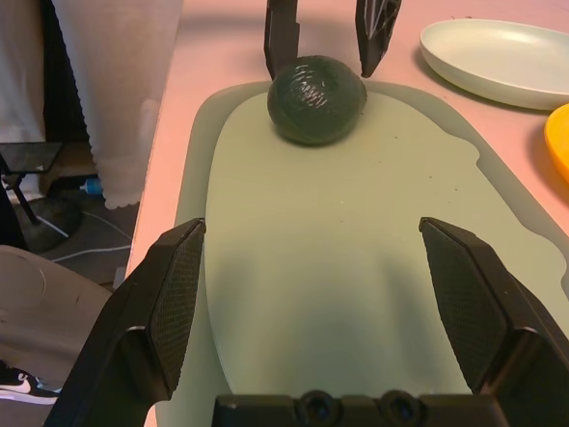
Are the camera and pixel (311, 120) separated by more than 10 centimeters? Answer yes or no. Yes
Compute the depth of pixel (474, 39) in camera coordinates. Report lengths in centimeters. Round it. Its depth is about 45 centimeters.
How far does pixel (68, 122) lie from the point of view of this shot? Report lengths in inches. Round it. The camera is 46 inches from pixel (68, 122).
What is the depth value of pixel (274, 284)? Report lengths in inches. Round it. I'd estimate 8 inches.
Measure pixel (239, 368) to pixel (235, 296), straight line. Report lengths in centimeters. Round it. It's about 4 centimeters.
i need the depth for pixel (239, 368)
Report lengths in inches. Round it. That's 7 inches.
